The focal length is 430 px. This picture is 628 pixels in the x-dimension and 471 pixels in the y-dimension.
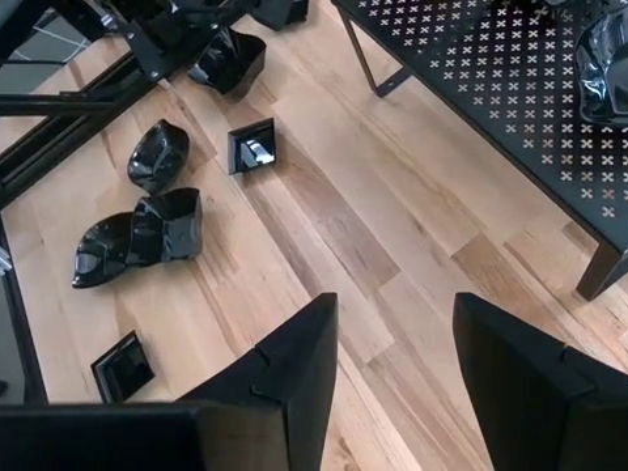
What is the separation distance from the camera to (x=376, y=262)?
41.7 centimetres

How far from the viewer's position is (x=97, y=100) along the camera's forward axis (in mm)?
625

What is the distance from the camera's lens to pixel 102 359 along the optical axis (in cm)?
48.8

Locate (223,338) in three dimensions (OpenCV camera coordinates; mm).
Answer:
(-93, 107, 453)

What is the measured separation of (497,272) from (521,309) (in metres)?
0.04

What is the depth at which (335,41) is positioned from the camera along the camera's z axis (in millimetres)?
540

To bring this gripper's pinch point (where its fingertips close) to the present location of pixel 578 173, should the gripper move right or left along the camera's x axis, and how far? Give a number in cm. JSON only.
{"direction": "right", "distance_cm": 13.8}

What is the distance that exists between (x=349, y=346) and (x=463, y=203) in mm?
176

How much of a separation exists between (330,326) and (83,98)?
0.65m

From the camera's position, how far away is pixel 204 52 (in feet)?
1.85

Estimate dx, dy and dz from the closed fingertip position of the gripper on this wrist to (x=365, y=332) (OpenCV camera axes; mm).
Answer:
(27, 74, 290)

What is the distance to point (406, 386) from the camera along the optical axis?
367 millimetres

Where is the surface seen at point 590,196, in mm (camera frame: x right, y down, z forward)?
(163, -23, 232)

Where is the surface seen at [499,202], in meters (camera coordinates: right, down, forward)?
(0.178, -0.032, 0.388)

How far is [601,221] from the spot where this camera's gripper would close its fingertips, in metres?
0.19

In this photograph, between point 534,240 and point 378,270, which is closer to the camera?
point 534,240

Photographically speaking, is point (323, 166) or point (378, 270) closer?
point (378, 270)

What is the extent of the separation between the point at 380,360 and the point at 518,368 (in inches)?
12.98

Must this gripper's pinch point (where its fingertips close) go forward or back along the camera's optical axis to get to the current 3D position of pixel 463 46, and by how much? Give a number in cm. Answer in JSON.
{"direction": "forward", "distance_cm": 19.5}

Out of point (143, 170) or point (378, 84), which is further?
point (143, 170)

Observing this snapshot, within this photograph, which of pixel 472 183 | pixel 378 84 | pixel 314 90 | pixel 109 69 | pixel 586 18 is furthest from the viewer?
pixel 109 69

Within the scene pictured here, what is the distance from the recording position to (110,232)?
0.53 metres

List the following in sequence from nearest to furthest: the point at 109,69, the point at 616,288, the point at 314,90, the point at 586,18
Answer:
1. the point at 586,18
2. the point at 616,288
3. the point at 314,90
4. the point at 109,69

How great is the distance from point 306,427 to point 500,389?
0.117 feet

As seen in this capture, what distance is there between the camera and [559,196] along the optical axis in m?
0.24

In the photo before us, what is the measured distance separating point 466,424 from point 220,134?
1.431 ft

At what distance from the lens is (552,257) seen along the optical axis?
1.159ft
